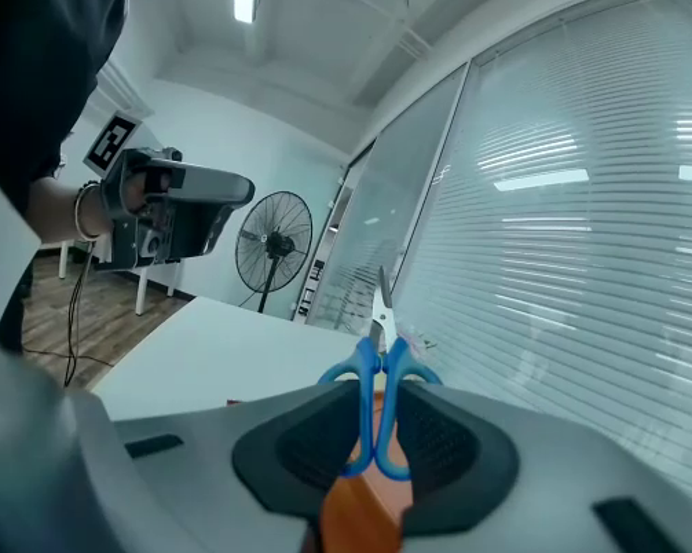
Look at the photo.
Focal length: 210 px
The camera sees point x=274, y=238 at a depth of 155.7 centimetres.
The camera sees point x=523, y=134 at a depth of 39.1 centimetres.
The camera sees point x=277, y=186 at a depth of 235.8 centimetres.
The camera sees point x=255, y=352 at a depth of 46.9 centimetres.
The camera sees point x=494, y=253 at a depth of 41.7 centimetres.
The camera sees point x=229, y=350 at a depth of 42.7 centimetres.
